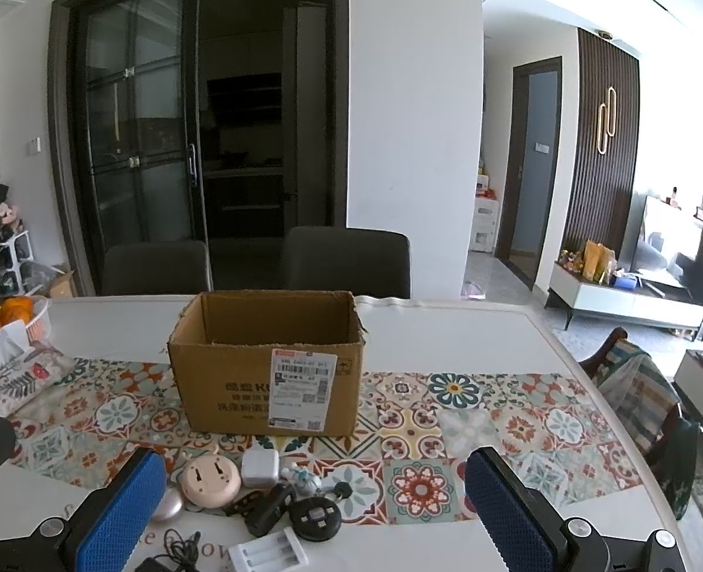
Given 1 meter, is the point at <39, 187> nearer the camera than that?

No.

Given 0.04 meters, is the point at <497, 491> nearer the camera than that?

No.

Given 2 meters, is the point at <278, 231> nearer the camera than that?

No.

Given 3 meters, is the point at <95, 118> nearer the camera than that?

Yes.

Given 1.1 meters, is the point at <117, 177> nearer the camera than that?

No.

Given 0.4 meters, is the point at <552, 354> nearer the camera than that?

No.

